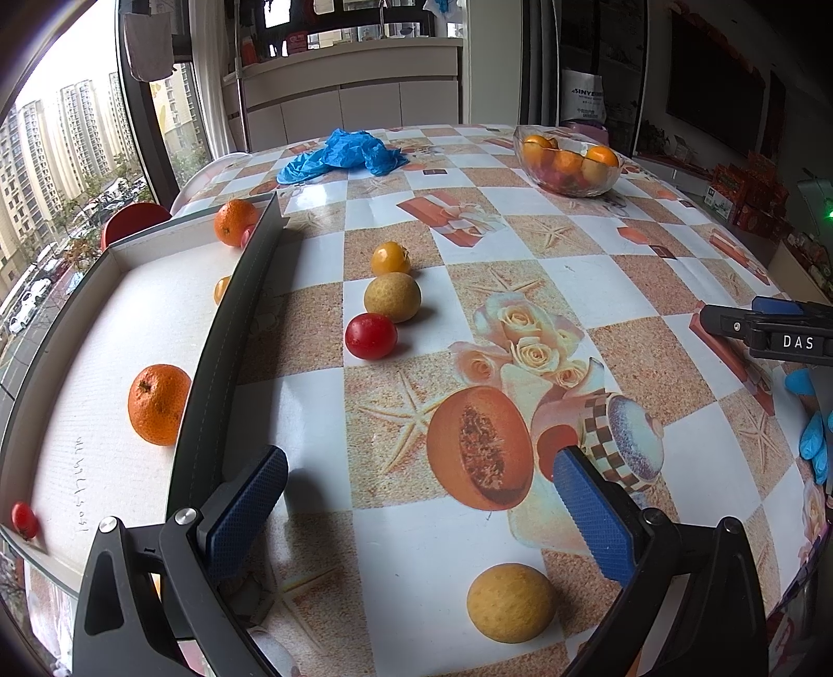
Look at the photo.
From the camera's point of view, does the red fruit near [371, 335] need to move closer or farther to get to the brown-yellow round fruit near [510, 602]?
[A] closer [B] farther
A
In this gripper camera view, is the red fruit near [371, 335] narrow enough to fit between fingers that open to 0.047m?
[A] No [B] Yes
B
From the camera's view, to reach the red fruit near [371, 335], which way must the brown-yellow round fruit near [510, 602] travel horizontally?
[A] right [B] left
B
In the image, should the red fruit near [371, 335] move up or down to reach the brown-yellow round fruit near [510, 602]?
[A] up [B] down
B
